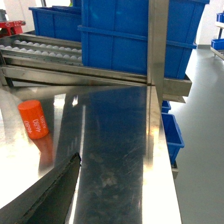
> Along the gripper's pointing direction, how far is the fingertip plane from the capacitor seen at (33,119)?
Looks like 282 mm.
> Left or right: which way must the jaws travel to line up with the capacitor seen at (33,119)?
The capacitor seen at (33,119)? left.
